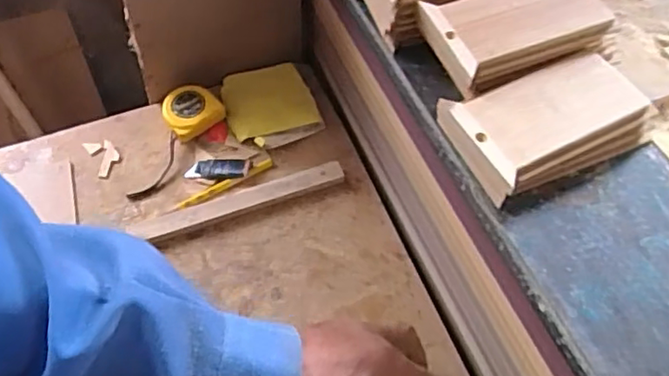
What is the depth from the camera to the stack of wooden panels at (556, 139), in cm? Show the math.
Edge pixels: (461, 157), (632, 83)
Physical span parallel to the image plane: about 12.3 cm
Apparent span = sqrt((632 - 461)^2 + (157 - 83)^2) = 186 px
Focal length: about 610 px
Depth = focal length * physical span / apparent span = 610 * 12.3 / 186 = 40.3 cm
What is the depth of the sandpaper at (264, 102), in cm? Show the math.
Edge pixels: (226, 121), (315, 100)
Physical span parallel to the image plane: about 9.7 cm
Apparent span = sqrt((315 - 226)^2 + (121 - 100)^2) = 91 px
Depth = focal length * physical span / apparent span = 610 * 9.7 / 91 = 65.0 cm
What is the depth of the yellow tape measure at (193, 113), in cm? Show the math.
Edge pixels: (168, 128), (216, 95)
Physical span parallel to the image plane: about 6.0 cm
Apparent span = sqrt((216 - 168)^2 + (128 - 95)^2) = 58 px
Depth = focal length * physical span / apparent span = 610 * 6.0 / 58 = 63.1 cm
